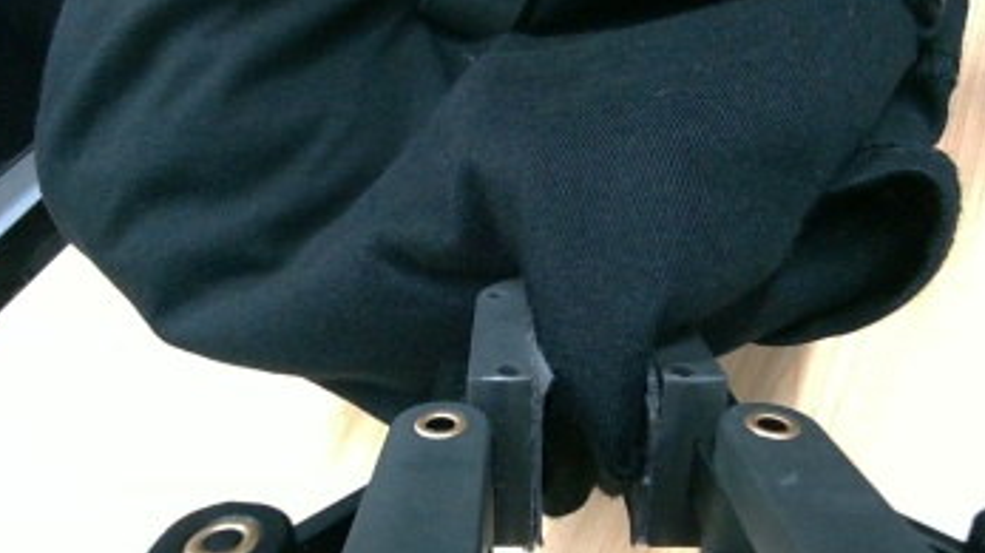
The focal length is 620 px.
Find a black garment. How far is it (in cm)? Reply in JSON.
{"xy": [322, 163], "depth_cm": 15.6}
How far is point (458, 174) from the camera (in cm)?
10.5
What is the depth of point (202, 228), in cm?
14.5
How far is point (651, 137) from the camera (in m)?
0.092
